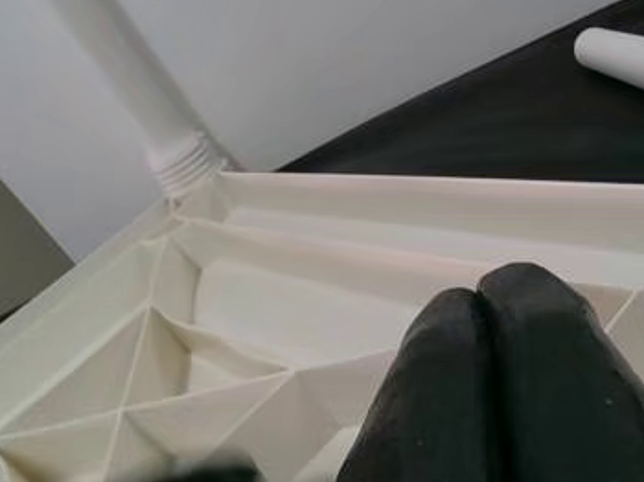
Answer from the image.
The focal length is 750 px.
Operator: So is the surface at (442, 447) further from the camera than 25 millimetres, would you say? Return a boolean.
Robot: True
Operator: Which is nearer to us in this shot, the surface at (617, 411) or the surface at (205, 105)?
Robot: The surface at (617, 411).
Operator: Depth of the surface at (219, 133) from the viewer? (in millimeters)
Robot: 638 millimetres.
Operator: Measured from the camera, is the surface at (582, 57) farther than the surface at (199, 113)? Return a boolean.
Robot: False
Operator: If I'm looking through this camera, how far away is the surface at (192, 149)? (in millimeters)
Robot: 592 millimetres.
Operator: Find the distance between the surface at (192, 149) and the surface at (442, 447). (in millimeters)
Robot: 548 millimetres.
